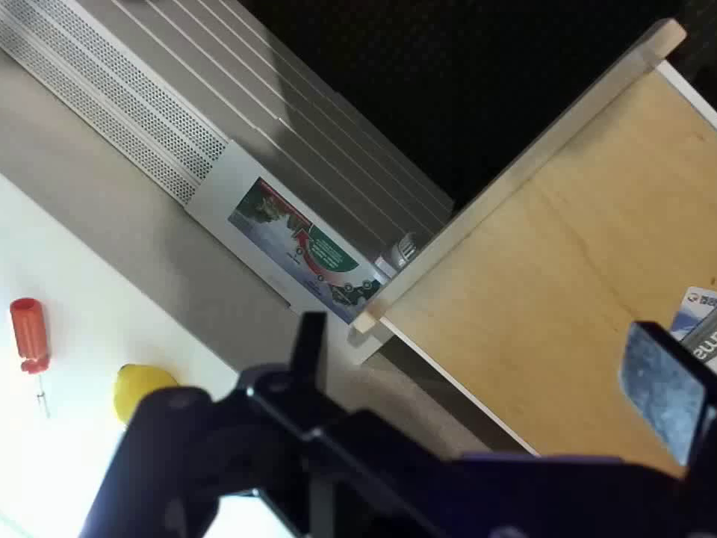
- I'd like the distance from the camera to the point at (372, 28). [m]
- That's 1.136 metres.
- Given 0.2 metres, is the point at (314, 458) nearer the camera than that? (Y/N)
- Y
